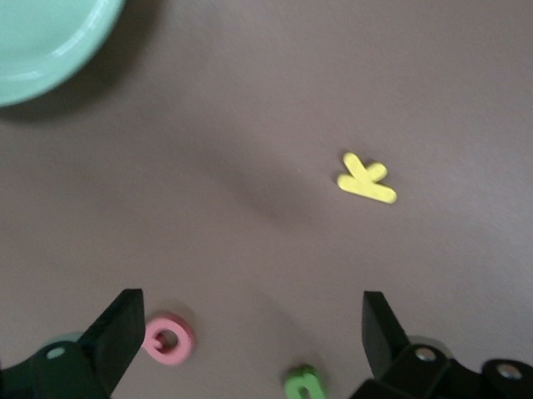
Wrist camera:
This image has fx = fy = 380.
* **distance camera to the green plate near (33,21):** 234mm
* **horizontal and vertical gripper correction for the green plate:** left by 140mm, up by 147mm
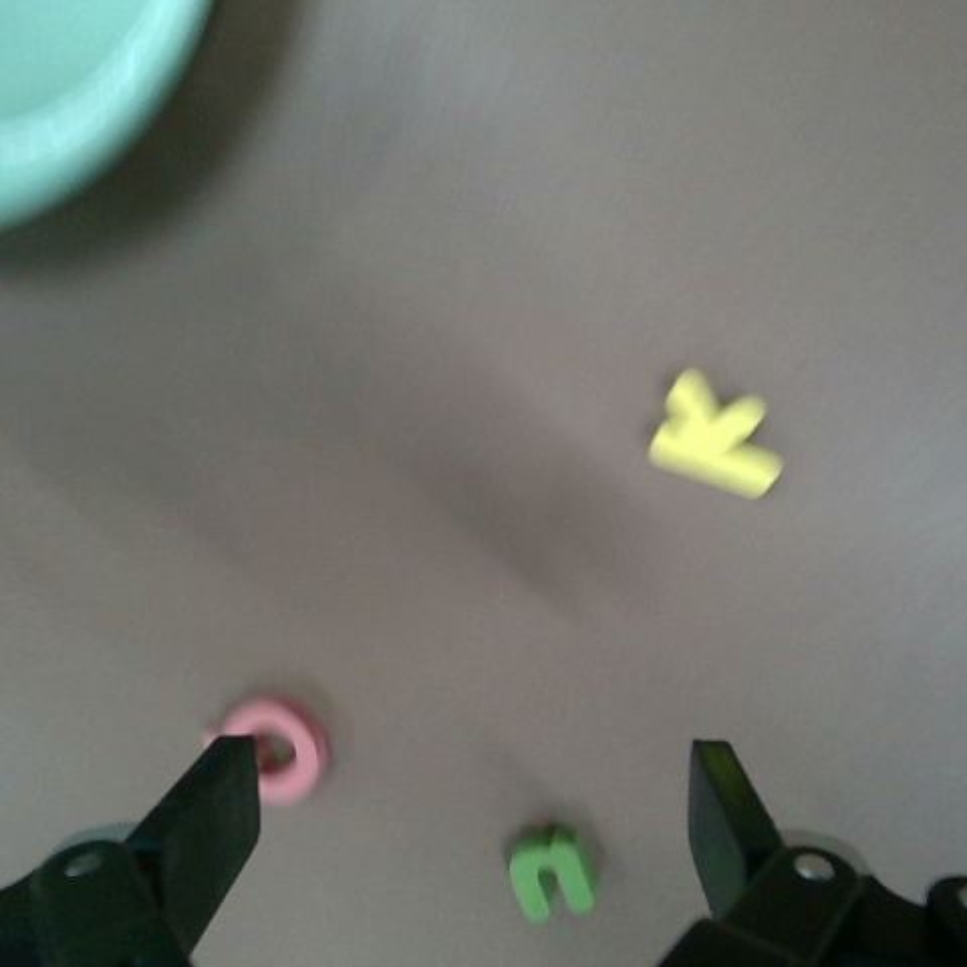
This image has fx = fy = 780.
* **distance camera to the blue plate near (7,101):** 222mm
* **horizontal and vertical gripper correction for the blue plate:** left by 138mm, up by 169mm
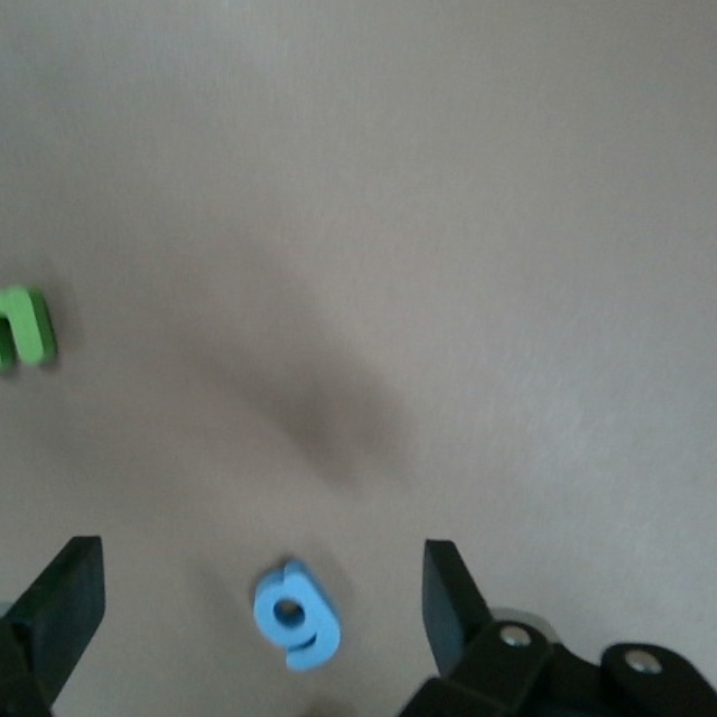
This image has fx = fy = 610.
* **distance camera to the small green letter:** 191mm
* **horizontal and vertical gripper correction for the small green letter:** left by 83mm, up by 69mm
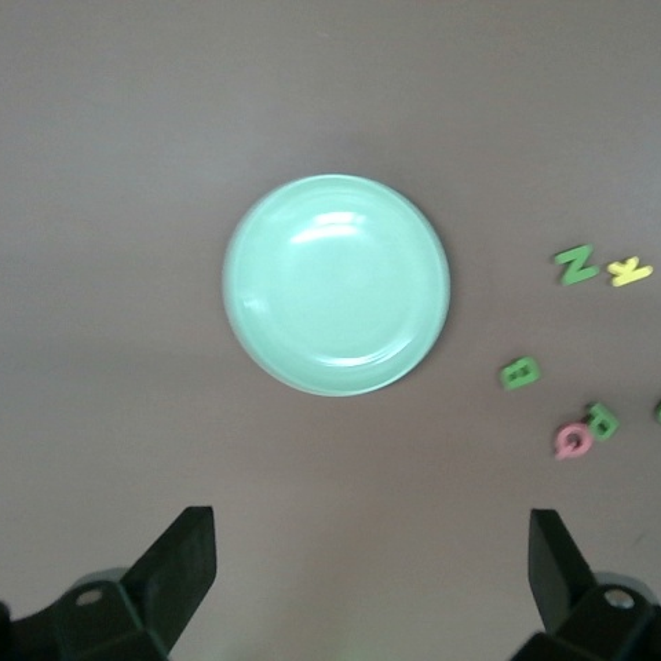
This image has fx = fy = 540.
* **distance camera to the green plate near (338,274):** 499mm
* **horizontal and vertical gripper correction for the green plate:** left by 53mm, up by 90mm
